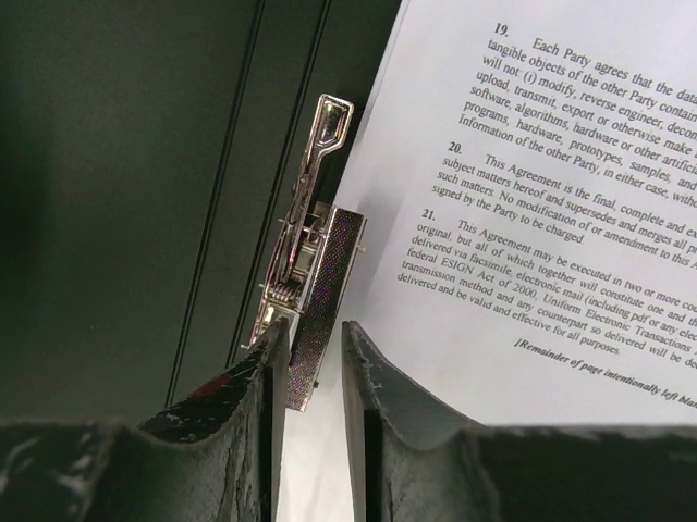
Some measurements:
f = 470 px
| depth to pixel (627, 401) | 164 millimetres |
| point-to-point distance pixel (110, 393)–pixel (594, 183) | 190 millimetres |
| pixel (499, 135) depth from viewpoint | 144 millimetres |
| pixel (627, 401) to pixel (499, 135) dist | 102 millimetres |
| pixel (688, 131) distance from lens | 140 millimetres |
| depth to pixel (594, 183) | 146 millimetres |
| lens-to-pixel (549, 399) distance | 165 millimetres |
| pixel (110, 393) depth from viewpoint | 183 millimetres |
